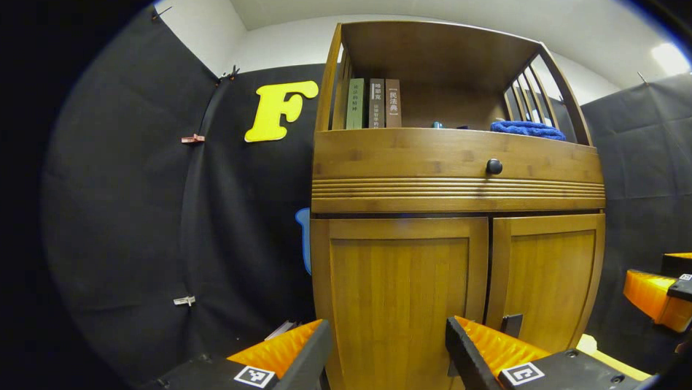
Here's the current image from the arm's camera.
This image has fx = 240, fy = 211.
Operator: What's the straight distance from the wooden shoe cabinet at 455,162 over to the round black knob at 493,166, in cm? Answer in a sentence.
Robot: The actual distance between the wooden shoe cabinet at 455,162 and the round black knob at 493,166 is close to 6.1 cm.
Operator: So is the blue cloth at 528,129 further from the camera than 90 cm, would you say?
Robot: nope
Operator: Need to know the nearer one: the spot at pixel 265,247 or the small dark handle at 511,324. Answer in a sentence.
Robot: Out of the spot at pixel 265,247 and the small dark handle at 511,324, closest to the camera is the small dark handle at 511,324.
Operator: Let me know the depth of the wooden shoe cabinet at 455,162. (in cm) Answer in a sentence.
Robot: From the lens, the wooden shoe cabinet at 455,162 is about 33.3 cm away.
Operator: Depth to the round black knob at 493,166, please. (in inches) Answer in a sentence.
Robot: In this image, the depth of the round black knob at 493,166 is roughly 11.7 in.
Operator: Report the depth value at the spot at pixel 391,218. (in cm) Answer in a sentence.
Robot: The range from the camera to the spot at pixel 391,218 is 34.7 cm.
